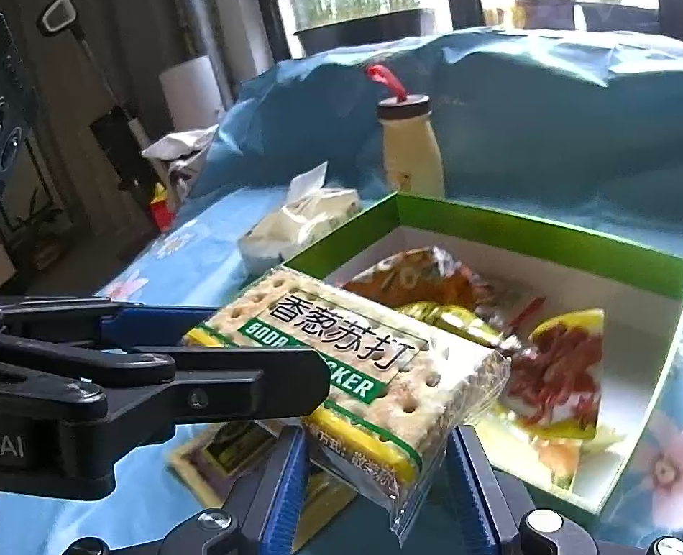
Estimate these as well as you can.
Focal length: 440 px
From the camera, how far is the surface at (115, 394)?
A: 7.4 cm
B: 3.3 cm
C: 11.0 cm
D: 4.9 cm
A
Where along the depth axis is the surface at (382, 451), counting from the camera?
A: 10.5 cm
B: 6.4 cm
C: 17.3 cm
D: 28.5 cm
A
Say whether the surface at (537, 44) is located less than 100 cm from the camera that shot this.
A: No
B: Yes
B
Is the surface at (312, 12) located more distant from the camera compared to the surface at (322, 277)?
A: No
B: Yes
B
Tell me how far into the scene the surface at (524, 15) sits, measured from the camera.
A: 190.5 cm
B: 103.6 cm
B
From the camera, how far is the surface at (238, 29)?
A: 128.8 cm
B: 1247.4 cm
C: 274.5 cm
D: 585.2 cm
A
